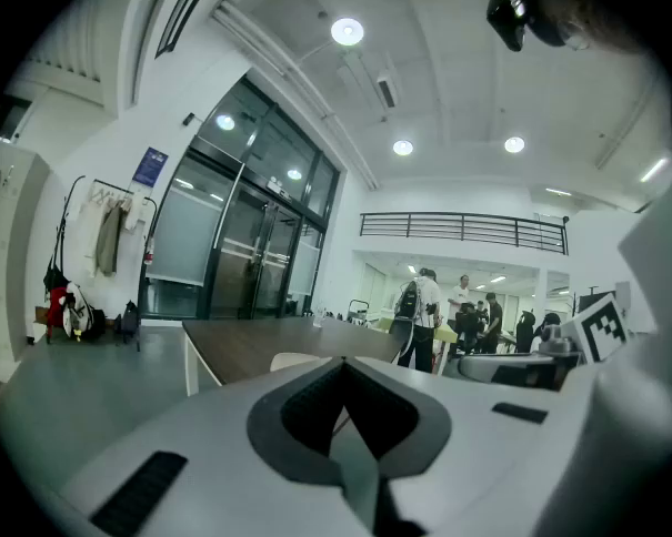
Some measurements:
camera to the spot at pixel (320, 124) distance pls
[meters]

It's roughly 3.418 meters from the lens.

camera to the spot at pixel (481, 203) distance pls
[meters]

It's roughly 3.518 meters from the lens.

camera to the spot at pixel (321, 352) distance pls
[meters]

It's roughly 0.703 meters from the lens.

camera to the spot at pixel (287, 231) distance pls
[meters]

It's roughly 3.534 meters from the lens.

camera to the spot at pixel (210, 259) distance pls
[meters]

It's roughly 2.313 meters from the lens.

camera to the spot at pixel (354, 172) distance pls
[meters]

It's roughly 4.854 meters from the lens.

